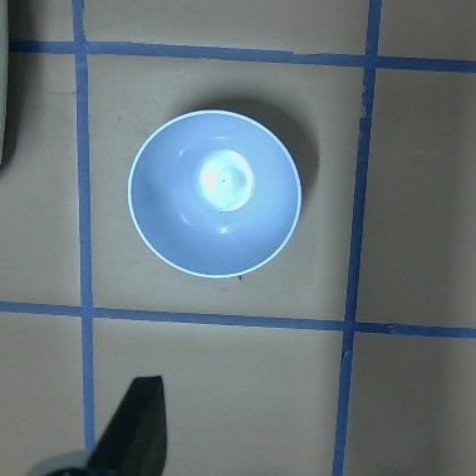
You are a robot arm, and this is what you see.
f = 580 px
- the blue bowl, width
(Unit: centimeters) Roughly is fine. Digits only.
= 13
